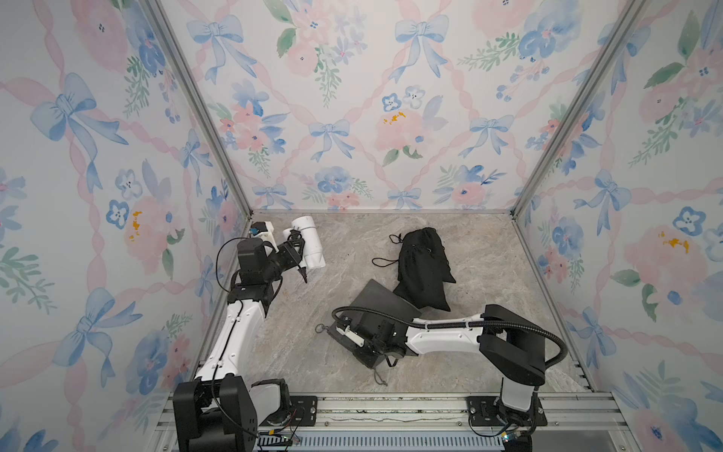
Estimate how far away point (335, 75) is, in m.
0.847
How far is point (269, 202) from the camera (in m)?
1.235
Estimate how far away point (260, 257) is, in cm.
62.9
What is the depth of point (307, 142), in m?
1.008
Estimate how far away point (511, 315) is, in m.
0.504
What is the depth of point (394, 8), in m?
0.727
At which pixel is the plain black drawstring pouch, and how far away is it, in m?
(431, 242), 1.026 m
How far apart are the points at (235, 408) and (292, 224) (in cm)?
54.3
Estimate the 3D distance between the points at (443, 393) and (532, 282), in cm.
52.2
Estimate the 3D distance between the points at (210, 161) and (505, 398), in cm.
112.1
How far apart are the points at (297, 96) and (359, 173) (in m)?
0.350
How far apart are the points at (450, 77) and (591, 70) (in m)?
0.399
